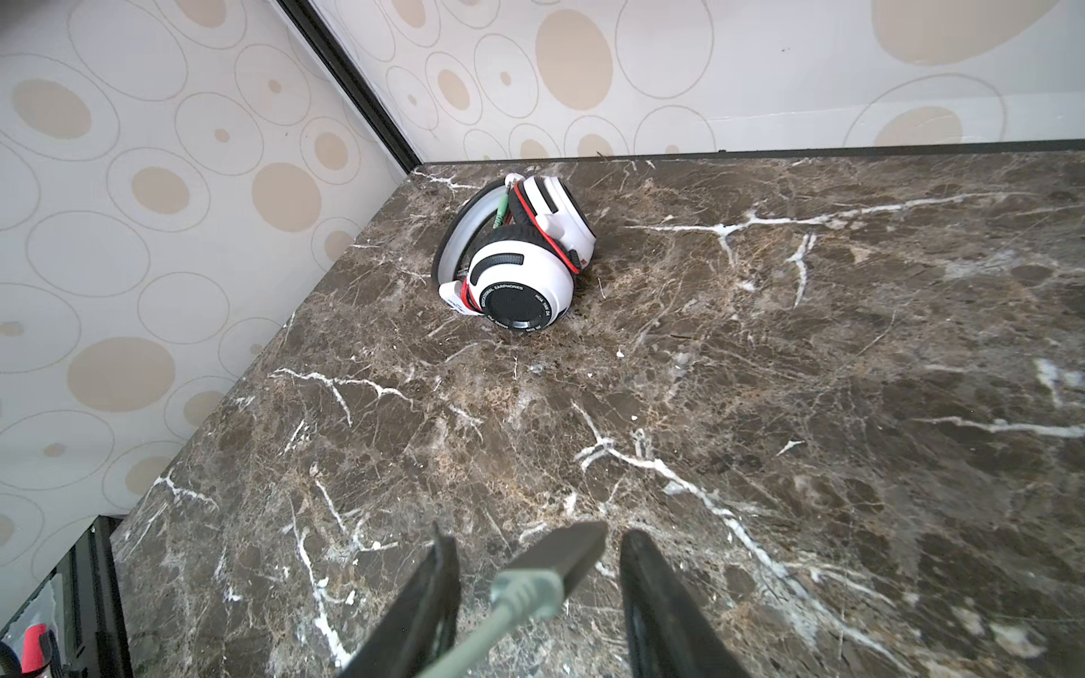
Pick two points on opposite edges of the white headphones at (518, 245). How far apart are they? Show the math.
True size ≈ 13.4 cm
Opposite edges: (486, 316), (550, 177)
Size in pixels = sqrt((550 - 486)^2 + (316 - 177)^2) = 153 px
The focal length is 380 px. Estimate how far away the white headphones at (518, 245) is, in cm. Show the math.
Distance = focal length * true size / size in pixels = 380 * 13.4 / 153 = 33.3 cm
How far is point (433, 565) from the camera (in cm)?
8.0
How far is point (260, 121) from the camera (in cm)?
60.3
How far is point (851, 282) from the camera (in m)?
0.282
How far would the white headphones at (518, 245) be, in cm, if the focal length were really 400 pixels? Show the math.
Distance = focal length * true size / size in pixels = 400 * 13.4 / 153 = 35.0 cm
